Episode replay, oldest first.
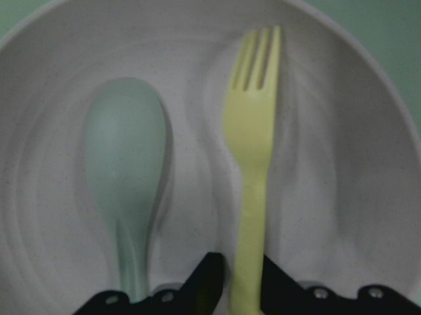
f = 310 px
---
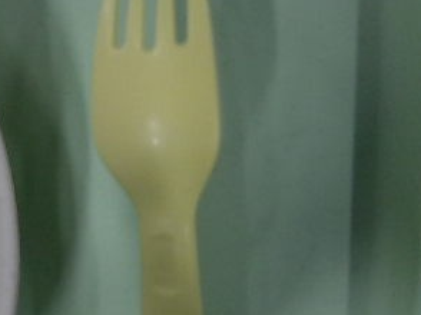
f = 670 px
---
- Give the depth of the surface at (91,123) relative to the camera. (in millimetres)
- 154 mm
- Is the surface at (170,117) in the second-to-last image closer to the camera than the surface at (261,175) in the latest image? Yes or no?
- Yes
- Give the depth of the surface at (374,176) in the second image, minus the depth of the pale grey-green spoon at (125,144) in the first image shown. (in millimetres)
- 49 mm
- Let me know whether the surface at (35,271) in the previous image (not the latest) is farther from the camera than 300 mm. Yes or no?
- No
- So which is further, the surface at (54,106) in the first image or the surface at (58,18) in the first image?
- The surface at (54,106) in the first image
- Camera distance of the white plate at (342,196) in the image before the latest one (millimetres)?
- 140 mm
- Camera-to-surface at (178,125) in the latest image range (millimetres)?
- 152 mm
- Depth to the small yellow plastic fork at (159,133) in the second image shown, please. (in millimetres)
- 152 mm
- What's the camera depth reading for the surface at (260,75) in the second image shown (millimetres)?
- 167 mm
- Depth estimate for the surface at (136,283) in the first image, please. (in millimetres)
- 151 mm
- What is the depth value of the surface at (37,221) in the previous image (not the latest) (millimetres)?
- 145 mm
